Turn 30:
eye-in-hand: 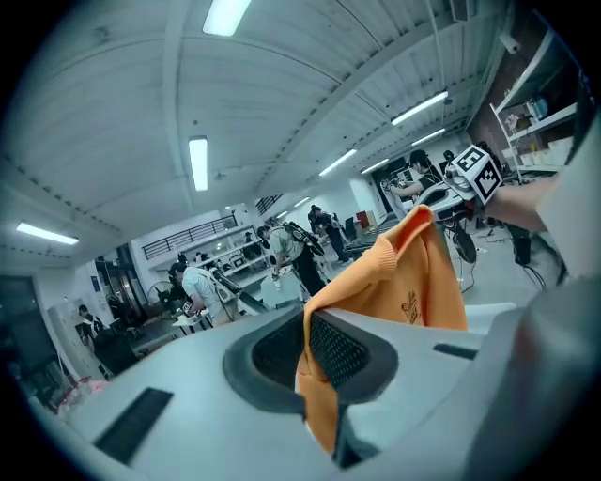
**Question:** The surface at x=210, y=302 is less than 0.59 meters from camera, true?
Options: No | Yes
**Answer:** No

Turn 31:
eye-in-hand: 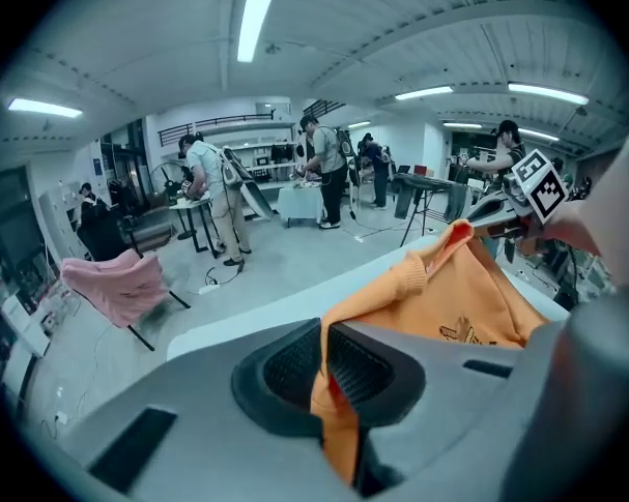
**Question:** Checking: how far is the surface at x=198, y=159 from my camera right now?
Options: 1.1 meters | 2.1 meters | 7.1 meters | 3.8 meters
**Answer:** 1.1 meters

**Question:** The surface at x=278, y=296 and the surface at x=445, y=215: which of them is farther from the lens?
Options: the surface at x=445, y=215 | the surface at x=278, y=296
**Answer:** the surface at x=278, y=296

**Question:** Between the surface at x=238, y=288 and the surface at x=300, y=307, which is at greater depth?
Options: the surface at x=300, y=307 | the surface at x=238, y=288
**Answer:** the surface at x=238, y=288

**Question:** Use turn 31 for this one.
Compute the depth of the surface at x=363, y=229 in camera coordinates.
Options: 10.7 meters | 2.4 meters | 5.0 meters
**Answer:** 2.4 meters

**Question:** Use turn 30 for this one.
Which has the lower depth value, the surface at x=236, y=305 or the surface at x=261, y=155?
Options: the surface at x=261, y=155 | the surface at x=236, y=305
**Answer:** the surface at x=236, y=305

